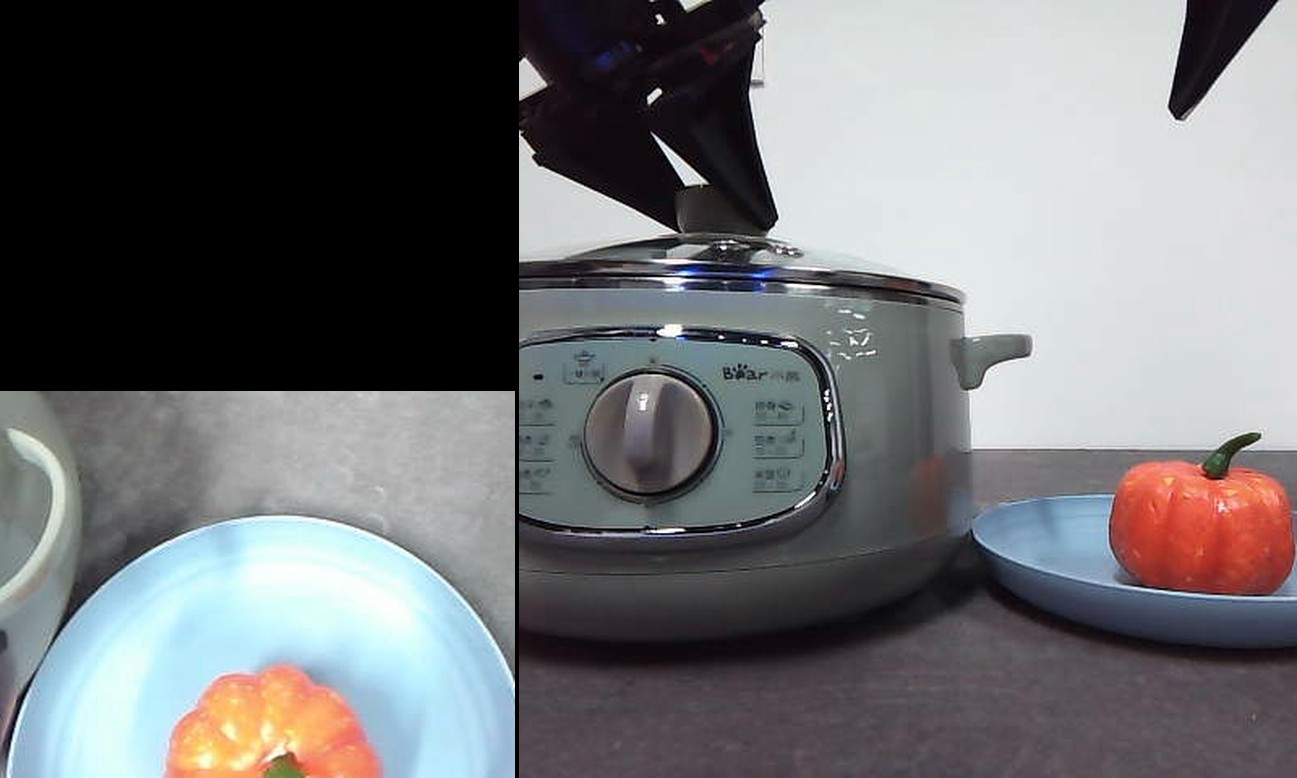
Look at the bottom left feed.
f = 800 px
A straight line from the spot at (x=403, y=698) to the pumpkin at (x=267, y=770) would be 0.08m long.
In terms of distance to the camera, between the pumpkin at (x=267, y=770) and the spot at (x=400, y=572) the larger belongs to the spot at (x=400, y=572).
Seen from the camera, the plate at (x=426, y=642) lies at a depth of 0.34m.
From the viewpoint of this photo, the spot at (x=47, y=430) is 0.32m away.
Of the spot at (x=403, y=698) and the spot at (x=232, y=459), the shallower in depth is the spot at (x=403, y=698).
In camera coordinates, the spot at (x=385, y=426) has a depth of 0.39m.
